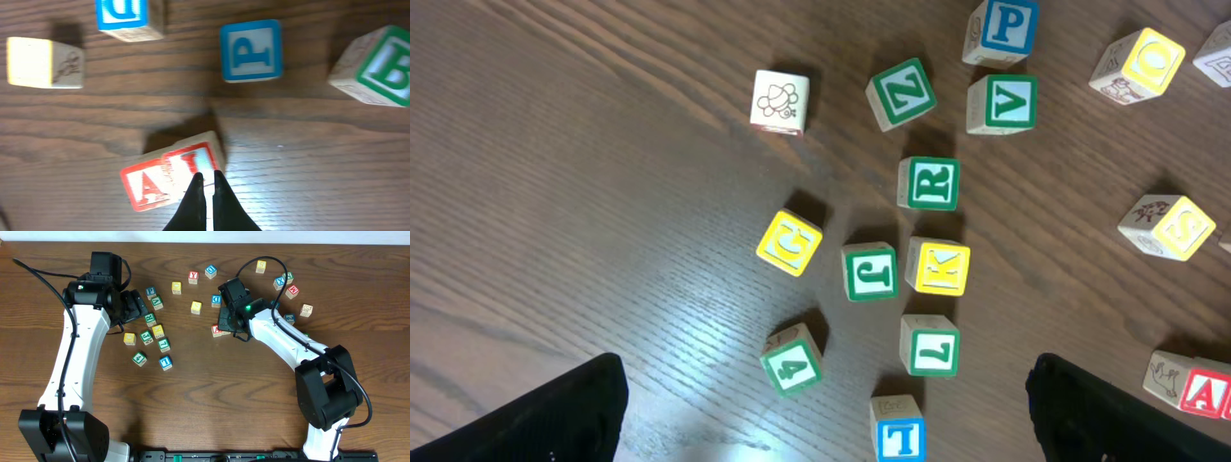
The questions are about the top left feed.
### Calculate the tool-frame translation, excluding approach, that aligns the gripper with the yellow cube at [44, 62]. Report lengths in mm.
99 millimetres left and 47 millimetres up.

